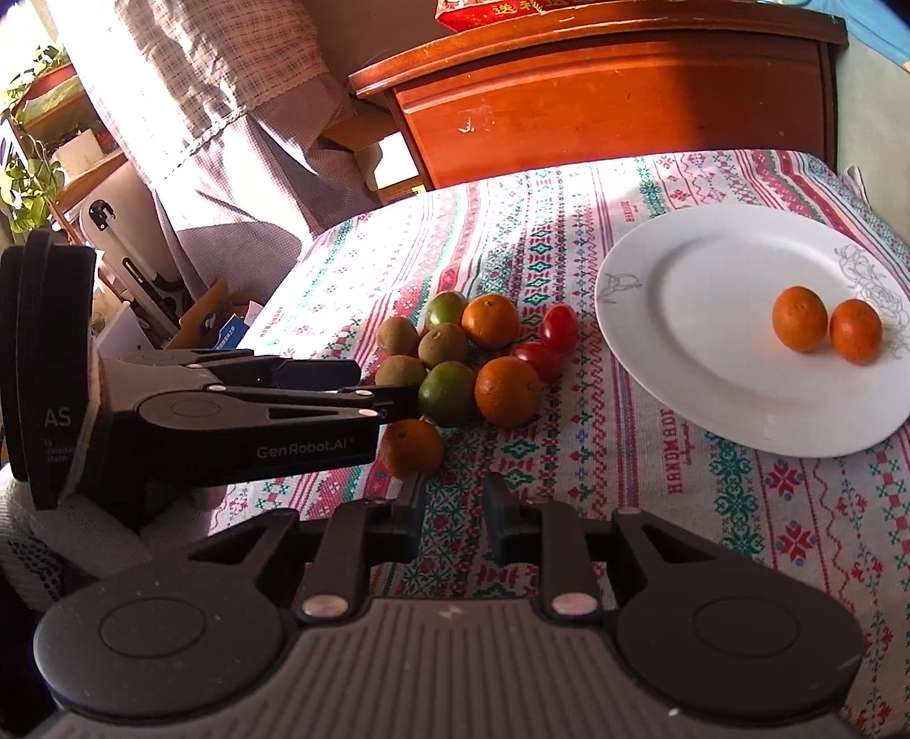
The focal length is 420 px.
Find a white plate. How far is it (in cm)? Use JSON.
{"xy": [690, 286], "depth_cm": 21.4}
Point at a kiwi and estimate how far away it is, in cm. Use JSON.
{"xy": [396, 337], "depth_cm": 25.5}
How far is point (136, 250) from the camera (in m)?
0.62
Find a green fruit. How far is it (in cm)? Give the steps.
Position in the image: (447, 391)
Endpoints: (446, 361), (447, 427)
Size in the image = √((447 - 446)² + (427 - 361)²) = 66 px
Real size ≈ 3.2 cm
Distance from the camera = focal length · real size / size in the image = 420 · 3.2 / 66 = 20.4 cm
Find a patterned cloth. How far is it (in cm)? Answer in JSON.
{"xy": [532, 237], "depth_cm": 29.9}
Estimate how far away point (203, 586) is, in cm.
5.4
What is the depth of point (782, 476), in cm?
13.0
